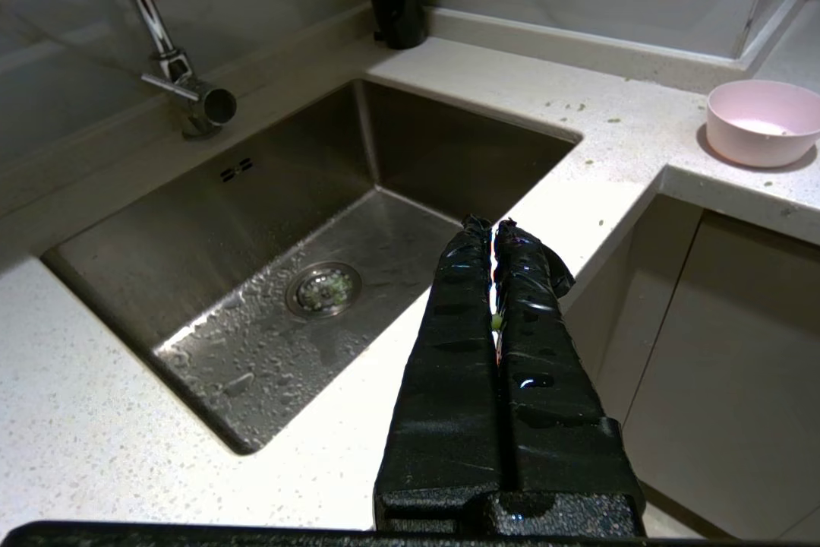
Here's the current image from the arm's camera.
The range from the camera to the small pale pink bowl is 572 mm.
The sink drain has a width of 113 mm.
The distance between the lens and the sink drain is 757 mm.
